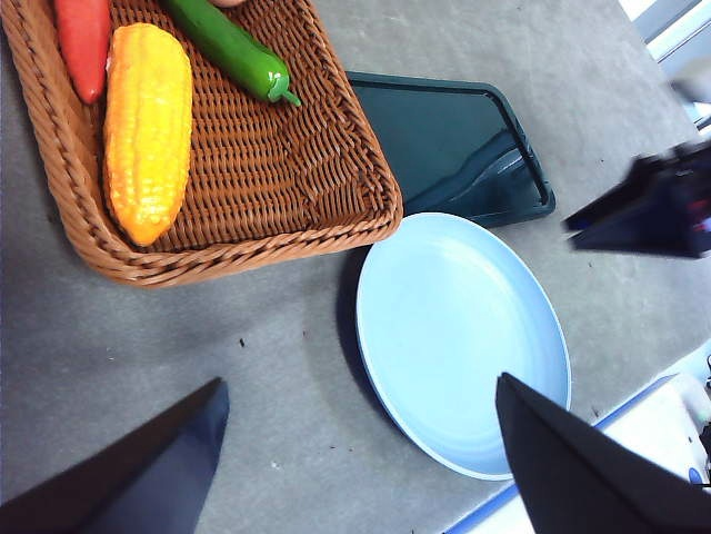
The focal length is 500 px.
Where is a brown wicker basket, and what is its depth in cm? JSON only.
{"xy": [279, 167], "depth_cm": 36.3}
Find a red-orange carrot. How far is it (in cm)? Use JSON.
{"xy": [83, 38], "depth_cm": 29.2}
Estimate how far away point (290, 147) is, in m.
0.37
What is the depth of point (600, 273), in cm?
54.6
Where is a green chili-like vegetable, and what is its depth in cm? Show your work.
Position in the image: (234, 50)
Edge pixels: (219, 68), (247, 32)
Apparent span = √((247 − 219)² + (68 − 32)²) = 46 px
True span ≈ 3.2 cm
Depth = focal length × true span / apparent span = 500 × 3.2 / 46 = 34.8 cm
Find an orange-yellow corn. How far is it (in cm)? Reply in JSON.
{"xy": [148, 127], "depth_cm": 26.7}
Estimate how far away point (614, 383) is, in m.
0.48
